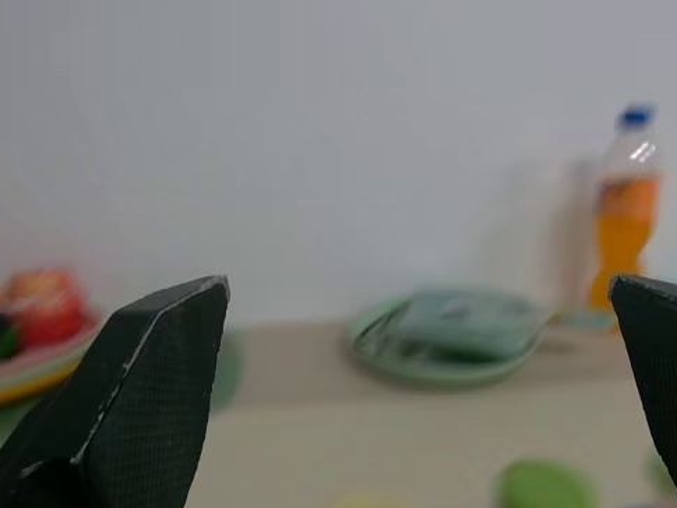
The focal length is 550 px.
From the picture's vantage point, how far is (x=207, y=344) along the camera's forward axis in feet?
0.303

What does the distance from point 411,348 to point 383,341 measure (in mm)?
31

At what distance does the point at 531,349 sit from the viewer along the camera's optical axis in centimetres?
52.1

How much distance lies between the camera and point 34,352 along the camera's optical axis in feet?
1.642

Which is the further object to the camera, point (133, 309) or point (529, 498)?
point (529, 498)

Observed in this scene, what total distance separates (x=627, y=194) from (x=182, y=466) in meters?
0.586

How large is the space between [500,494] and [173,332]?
0.522ft

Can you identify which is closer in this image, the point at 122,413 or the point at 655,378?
the point at 122,413

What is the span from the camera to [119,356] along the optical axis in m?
0.069

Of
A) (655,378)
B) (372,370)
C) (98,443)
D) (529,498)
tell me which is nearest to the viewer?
(98,443)

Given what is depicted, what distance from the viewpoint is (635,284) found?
0.091m

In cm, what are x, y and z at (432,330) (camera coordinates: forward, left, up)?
(51.9, -8.9, -7.2)

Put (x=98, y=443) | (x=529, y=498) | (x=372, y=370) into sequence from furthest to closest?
(x=372, y=370)
(x=529, y=498)
(x=98, y=443)

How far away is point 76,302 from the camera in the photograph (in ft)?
1.836

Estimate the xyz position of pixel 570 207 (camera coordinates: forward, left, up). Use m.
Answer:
(0.638, -0.275, 0.056)

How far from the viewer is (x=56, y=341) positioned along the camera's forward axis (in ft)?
1.750

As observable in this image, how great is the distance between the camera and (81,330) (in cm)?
55.2

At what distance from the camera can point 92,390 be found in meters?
0.065

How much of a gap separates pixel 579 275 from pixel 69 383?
67.8 cm

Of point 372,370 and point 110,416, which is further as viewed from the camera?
point 372,370

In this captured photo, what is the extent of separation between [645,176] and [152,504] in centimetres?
60.7

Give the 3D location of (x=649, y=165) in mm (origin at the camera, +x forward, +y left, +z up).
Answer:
(560, -329, 94)

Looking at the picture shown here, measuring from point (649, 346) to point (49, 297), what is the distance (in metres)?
0.560
